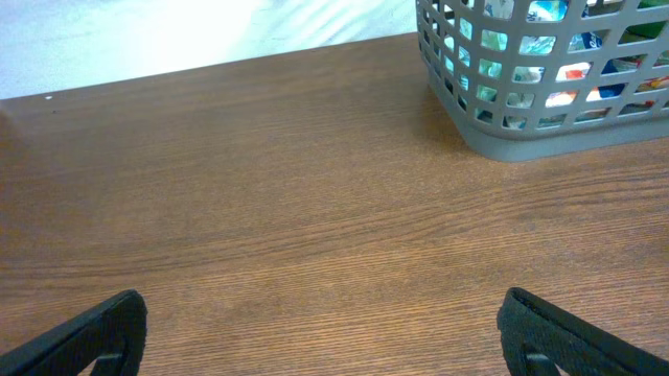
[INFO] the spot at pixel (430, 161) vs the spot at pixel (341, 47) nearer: the spot at pixel (430, 161)
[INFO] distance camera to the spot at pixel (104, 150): 17 inches
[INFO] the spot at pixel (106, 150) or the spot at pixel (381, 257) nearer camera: the spot at pixel (381, 257)
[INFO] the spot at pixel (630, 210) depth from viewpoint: 11 inches
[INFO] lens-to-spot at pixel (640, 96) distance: 10 inches
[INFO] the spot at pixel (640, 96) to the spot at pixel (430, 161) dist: 7 inches
